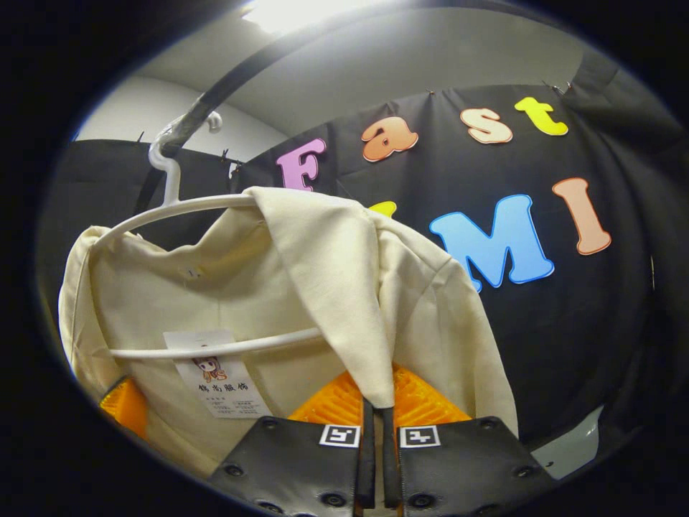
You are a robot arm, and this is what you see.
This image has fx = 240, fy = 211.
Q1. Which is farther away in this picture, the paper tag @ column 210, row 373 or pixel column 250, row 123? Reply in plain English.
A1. Pixel column 250, row 123 lies farther out.

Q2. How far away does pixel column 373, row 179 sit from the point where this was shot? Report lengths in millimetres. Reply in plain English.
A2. The depth is 772 mm.

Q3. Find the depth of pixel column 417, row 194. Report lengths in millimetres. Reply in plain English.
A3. It's roughly 694 mm from the lens.

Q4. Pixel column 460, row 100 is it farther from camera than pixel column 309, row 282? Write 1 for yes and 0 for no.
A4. 1

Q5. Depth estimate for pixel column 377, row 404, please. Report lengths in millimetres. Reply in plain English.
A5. Around 84 mm.

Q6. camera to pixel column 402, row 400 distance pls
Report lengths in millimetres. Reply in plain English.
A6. Close to 86 mm.

